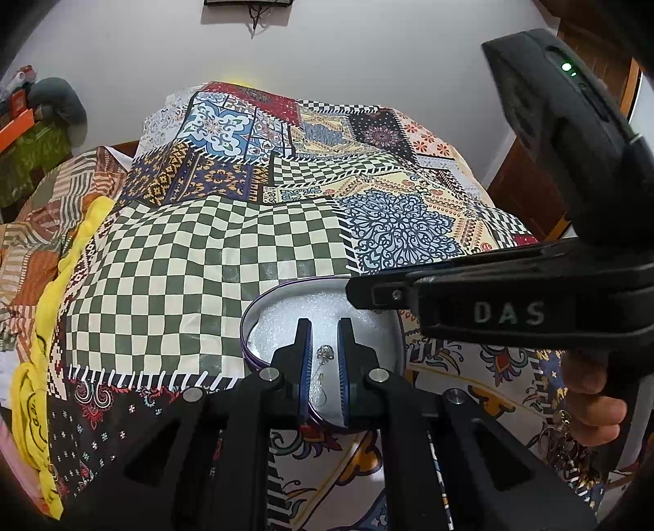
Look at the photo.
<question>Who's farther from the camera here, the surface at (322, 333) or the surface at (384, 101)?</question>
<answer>the surface at (384, 101)</answer>
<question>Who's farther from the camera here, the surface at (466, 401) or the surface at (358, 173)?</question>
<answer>the surface at (358, 173)</answer>
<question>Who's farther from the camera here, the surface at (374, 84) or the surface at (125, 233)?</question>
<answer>the surface at (374, 84)</answer>
